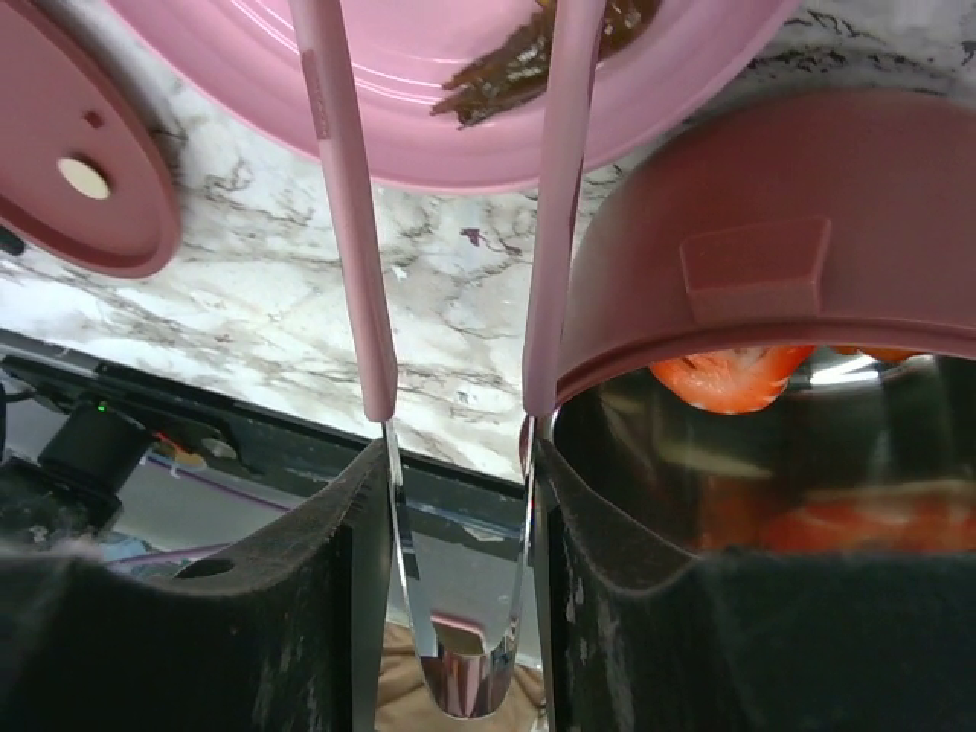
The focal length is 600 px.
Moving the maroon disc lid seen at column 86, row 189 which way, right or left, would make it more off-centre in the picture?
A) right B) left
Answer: B
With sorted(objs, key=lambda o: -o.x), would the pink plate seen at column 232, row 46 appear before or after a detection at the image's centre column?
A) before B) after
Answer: B
